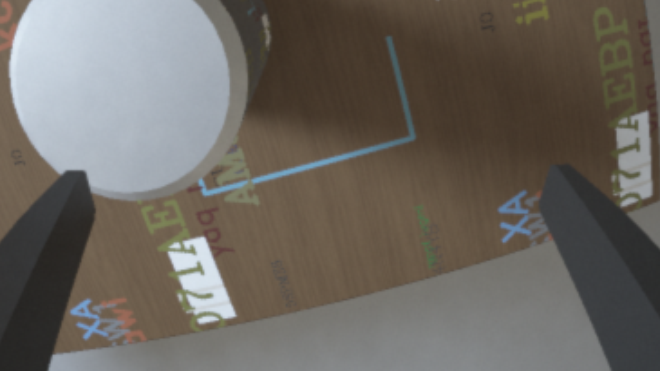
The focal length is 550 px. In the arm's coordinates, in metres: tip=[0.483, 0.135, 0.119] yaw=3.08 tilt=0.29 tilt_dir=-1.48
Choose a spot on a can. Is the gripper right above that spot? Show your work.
Can: pixel (138, 69)
Spot straight below the gripper: (311, 74)
Gap right in the image ≈ -0.045 m
Gap up in the image ≈ 0.023 m
Image right, in the arm's axes = (cos(yaw), sin(yaw)) = (cos(3.08), sin(3.08)) = (-0.998, 0.062)
Image up, in the arm's axes = (-sin(yaw), cos(yaw)) = (-0.062, -0.998)
Move = gap right × image right + gap up × image up = -0.045 × (-0.998, 0.062) + 0.023 × (-0.062, -0.998) = (0.043, -0.026) m
Target = tip + move = (0.483, 0.135) + (0.043, -0.026) = (0.526, 0.109) m
Length of the move = √(0.043² + (-0.026)²) = 0.050 m
Lined up (within 0.02 m)? 0.050 ≥ 0.02, so no
